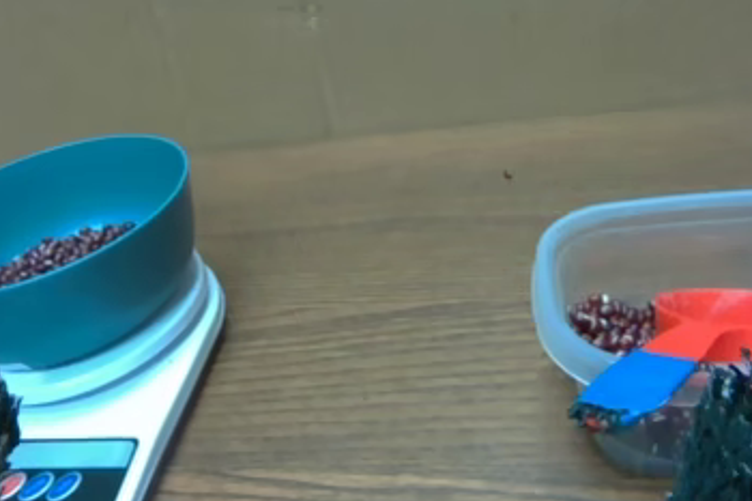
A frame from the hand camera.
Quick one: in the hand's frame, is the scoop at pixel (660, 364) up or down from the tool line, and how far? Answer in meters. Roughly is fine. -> 0.08 m down
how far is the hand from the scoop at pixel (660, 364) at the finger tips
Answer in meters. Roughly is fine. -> 0.17 m
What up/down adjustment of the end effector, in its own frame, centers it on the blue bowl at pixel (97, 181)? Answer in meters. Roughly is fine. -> 0.13 m down
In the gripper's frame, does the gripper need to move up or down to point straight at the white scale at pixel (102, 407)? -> down
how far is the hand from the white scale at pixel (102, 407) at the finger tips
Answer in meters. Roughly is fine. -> 0.29 m
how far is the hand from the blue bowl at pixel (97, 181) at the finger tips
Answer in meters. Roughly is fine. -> 0.40 m
